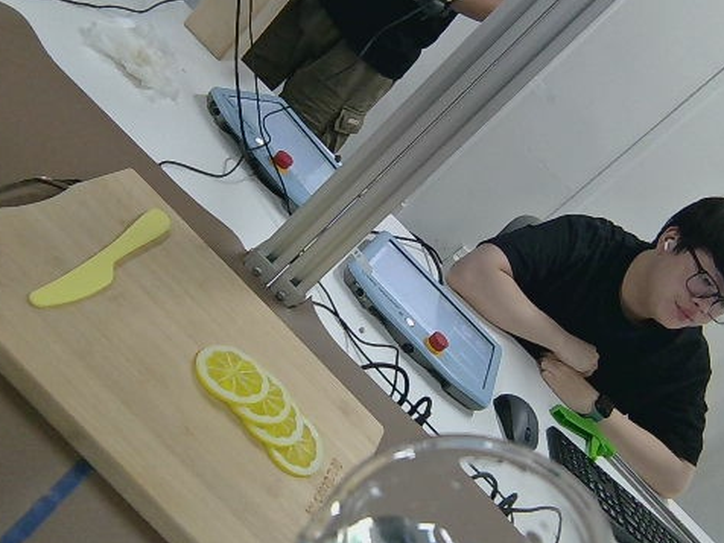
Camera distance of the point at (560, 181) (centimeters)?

248.1

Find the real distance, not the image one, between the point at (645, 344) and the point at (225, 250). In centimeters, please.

98.4

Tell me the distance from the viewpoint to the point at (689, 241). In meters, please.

1.184

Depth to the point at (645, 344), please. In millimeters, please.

1357

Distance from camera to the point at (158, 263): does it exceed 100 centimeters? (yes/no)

no

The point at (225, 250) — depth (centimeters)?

66.6

